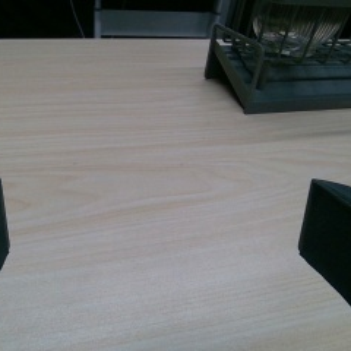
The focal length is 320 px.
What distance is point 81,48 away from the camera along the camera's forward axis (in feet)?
1.395

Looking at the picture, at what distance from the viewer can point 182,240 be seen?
0.578ft

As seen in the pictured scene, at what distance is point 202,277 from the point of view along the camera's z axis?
16.0 cm

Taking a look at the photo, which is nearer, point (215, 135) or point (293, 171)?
point (293, 171)

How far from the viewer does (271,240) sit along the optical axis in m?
0.188

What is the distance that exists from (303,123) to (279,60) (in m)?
0.064

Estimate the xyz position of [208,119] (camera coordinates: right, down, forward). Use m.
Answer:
(0.029, -0.051, 0.297)

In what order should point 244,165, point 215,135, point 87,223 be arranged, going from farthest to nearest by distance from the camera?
point 215,135 → point 244,165 → point 87,223

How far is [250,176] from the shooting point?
9.24 inches

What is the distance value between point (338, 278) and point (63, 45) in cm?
44.1

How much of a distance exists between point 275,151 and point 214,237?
117 mm

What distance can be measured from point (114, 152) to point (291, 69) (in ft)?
0.737

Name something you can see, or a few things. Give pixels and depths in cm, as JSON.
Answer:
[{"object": "basket", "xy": [319, 75], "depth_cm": 35.7}]

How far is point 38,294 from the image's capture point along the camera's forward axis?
13.6cm

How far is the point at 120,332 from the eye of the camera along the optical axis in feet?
0.428

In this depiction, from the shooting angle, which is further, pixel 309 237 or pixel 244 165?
pixel 244 165

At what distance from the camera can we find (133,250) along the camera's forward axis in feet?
0.541

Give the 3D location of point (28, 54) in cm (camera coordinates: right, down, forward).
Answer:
(-18.8, -15.5, 38.3)
